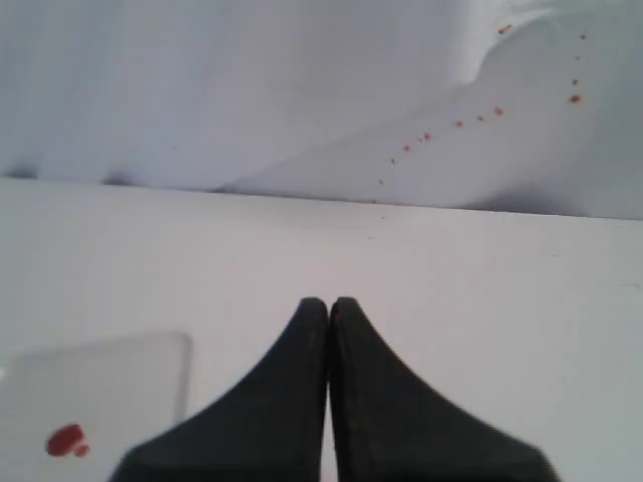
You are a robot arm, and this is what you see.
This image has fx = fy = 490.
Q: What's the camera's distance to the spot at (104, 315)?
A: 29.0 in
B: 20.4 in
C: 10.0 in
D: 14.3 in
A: B: 20.4 in
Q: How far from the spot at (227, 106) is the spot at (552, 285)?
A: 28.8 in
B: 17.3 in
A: B: 17.3 in
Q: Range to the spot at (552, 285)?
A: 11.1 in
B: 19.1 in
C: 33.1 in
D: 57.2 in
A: B: 19.1 in
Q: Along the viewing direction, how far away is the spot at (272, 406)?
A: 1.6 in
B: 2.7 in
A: B: 2.7 in
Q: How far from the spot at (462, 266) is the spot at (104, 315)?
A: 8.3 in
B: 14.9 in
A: B: 14.9 in
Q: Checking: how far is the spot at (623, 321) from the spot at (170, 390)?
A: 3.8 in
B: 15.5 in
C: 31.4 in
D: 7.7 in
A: B: 15.5 in
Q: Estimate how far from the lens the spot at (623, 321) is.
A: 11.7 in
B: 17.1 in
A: B: 17.1 in
